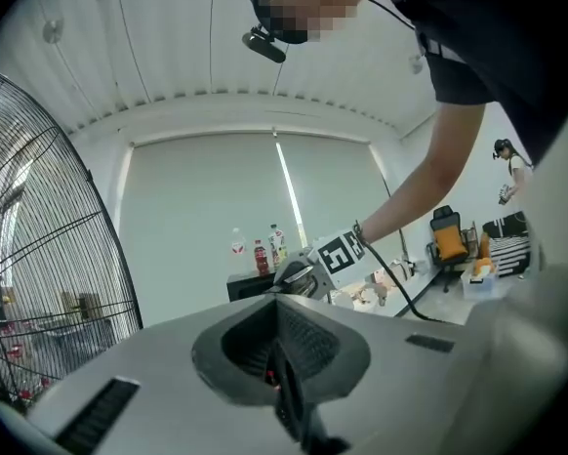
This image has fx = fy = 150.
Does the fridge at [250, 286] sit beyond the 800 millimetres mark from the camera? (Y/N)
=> N
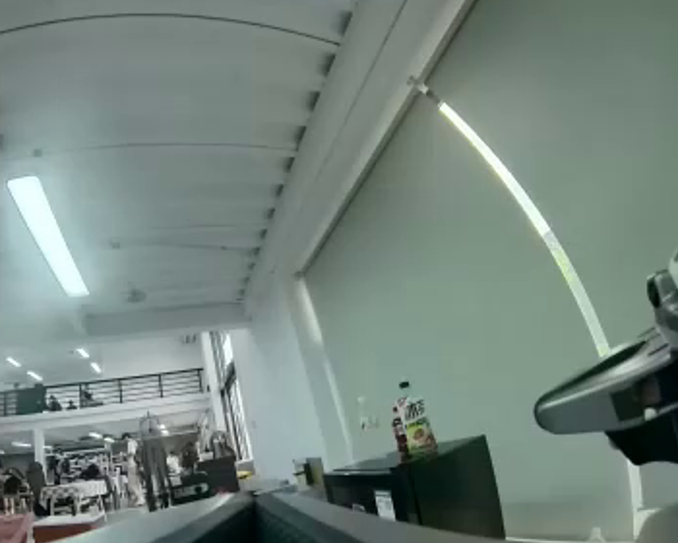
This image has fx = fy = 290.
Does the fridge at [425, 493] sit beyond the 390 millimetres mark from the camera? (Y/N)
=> Y
